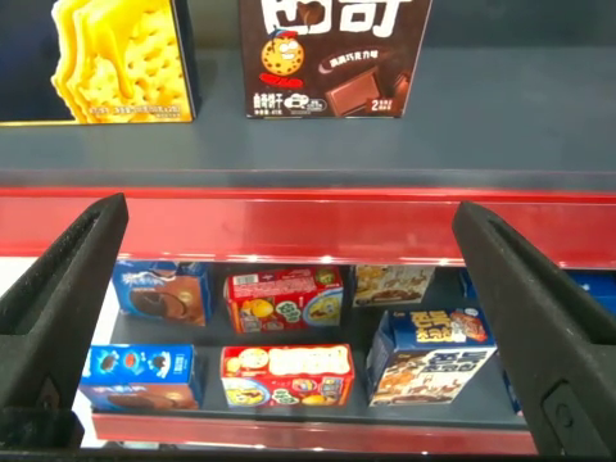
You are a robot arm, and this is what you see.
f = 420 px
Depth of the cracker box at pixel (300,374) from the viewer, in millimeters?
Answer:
439 millimeters
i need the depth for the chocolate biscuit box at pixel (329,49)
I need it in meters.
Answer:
0.199 meters
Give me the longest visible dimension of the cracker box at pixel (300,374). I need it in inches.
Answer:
5.5 inches
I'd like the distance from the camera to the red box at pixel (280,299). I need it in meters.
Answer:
0.503 meters
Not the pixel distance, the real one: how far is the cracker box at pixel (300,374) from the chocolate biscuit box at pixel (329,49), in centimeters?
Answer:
33.4 centimeters
